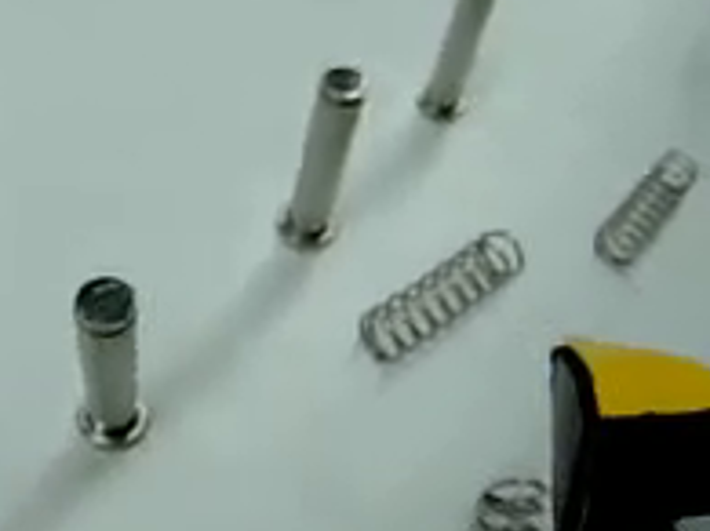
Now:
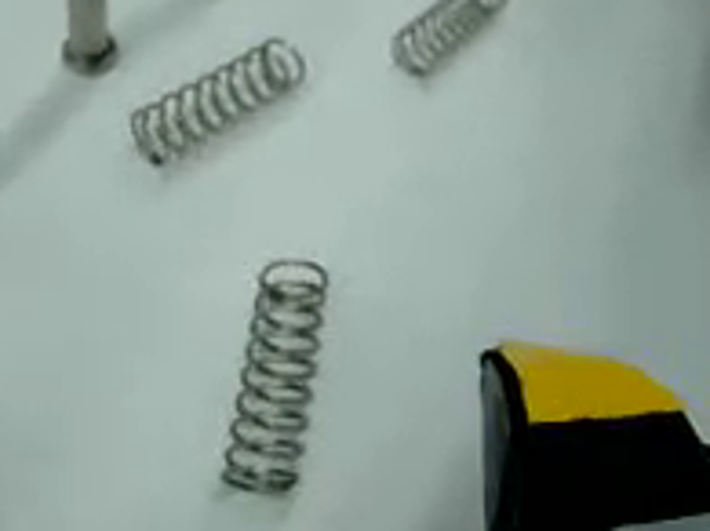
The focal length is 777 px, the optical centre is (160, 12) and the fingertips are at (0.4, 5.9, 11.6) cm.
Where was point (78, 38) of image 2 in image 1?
[301, 212]
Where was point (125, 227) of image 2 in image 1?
[348, 427]
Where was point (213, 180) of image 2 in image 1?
[431, 377]
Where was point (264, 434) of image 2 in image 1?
out of view
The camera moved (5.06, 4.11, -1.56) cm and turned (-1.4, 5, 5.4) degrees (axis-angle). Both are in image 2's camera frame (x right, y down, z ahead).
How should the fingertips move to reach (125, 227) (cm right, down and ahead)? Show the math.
Same point in image 1: (348, 427)
Lens distortion: too large to triangulate
Estimated depth ≈ 18.9 cm
Right of the camera ≈ -0.9 cm
Down from the camera ≈ 5.4 cm
From the fingertips = (right, down, depth) − fingertips = (-0.9, 5.4, 18.9) − (0.4, 5.9, 11.6) = (-1.3, -0.5, 7.3) cm
If I closed now, would that point be between the fingertips? no
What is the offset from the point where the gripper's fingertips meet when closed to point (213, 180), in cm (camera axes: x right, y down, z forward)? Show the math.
Same point in image 1: (431, 377)
Lens distortion: too large to triangulate
Estimated depth ≈ 20.2 cm
Right of the camera = (x − centre x) × depth / focal length = (213 − 160) × 20.2 / 777 = 1.4 cm
Down from the camera = (y − centre y) × depth / focal length = (180 − 12) × 20.2 / 777 = 4.4 cm
From the fingertips = (right, down, depth) − fingertips = (1.4, 4.4, 20.2) − (0.4, 5.9, 11.6) = (1.0, -1.5, 8.6) cm
If I closed now, would that point be between the fingertips? no
